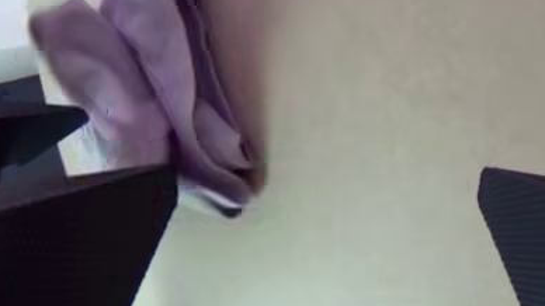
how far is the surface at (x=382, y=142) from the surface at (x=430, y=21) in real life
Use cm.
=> 6.4 cm
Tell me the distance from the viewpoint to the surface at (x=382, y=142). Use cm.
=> 21.9 cm
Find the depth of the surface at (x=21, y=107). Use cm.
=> 30.4 cm
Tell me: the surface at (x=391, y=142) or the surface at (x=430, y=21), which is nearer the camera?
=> the surface at (x=430, y=21)
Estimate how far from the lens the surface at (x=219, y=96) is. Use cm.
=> 30.8 cm
